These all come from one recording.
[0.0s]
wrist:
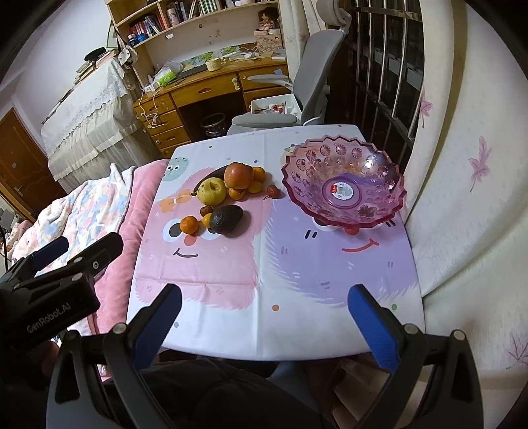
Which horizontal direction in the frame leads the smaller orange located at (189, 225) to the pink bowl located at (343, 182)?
right
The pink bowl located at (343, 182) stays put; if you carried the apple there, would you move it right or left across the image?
right
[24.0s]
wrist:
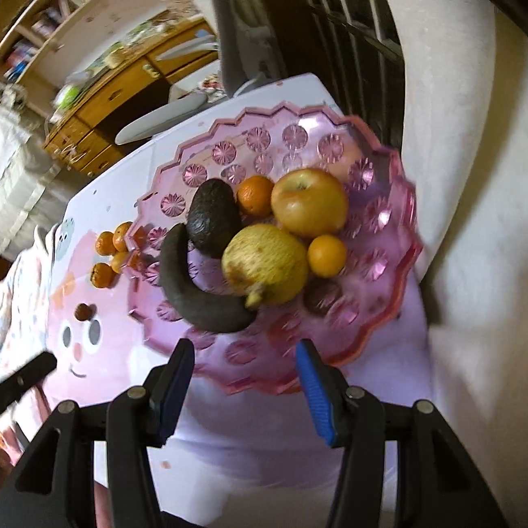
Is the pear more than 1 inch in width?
yes
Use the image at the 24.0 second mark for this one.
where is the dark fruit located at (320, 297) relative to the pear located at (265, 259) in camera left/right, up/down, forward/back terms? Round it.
right: 2 inches / down: 1 inch / forward: 1 inch
